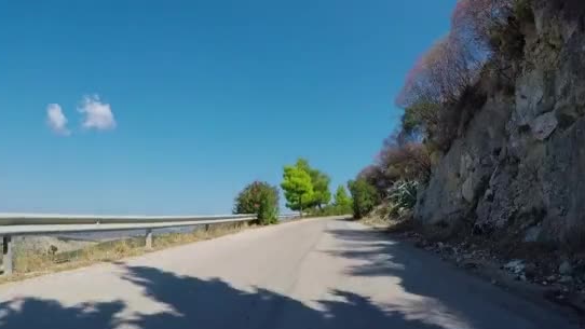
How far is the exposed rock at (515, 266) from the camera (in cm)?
816.4
